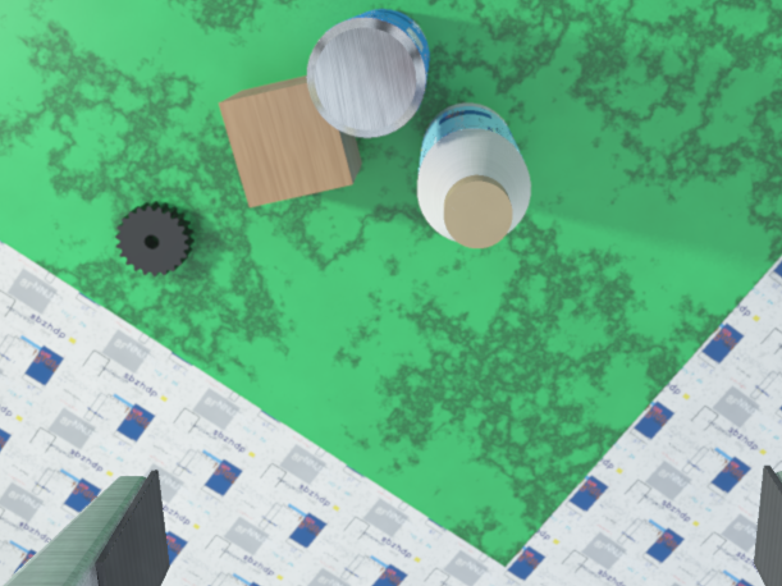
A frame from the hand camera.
Question: How long is a straight line from the fingertips to the can, in inches?
Answer: About 11.2 inches.

Question: How long is a straight line from the fingertips to the gear, in inches?
Answer: About 17.5 inches.

Question: How long is a straight line from the fingertips to the bottle, in inches?
Answer: About 10.3 inches.

